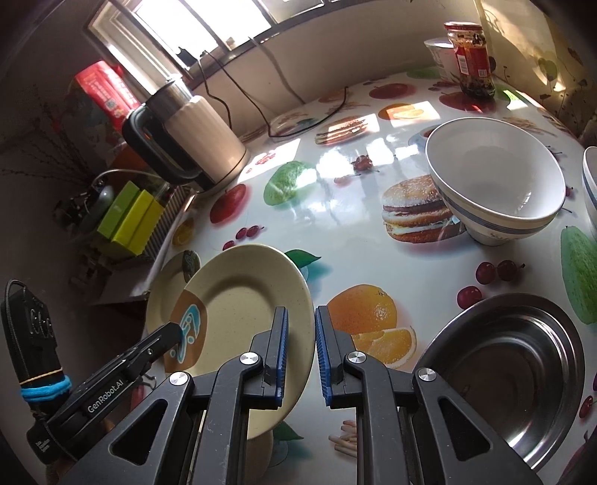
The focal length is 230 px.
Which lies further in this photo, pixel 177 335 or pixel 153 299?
pixel 153 299

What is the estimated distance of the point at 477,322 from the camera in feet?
0.310

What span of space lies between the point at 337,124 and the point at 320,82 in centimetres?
23.2

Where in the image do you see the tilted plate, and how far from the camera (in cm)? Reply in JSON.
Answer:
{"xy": [243, 298], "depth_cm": 16.1}

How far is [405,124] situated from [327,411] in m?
0.352

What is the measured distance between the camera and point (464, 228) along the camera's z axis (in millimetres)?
159

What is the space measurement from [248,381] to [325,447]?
0.121 m

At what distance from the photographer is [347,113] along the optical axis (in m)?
0.355

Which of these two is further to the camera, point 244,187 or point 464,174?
point 244,187

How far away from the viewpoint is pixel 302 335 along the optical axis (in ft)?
0.386

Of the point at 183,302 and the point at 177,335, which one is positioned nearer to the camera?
the point at 177,335

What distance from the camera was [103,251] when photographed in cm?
51.6

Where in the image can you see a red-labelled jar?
(472, 60)

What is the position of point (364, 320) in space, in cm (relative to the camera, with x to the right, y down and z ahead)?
(5.2, 5.2, 16.9)

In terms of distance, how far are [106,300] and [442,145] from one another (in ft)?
2.979

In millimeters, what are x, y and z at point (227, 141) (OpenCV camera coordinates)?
(-136, -215, 386)

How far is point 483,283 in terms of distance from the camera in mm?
131

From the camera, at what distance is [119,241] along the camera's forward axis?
1.295 feet

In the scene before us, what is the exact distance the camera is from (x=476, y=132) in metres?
0.123
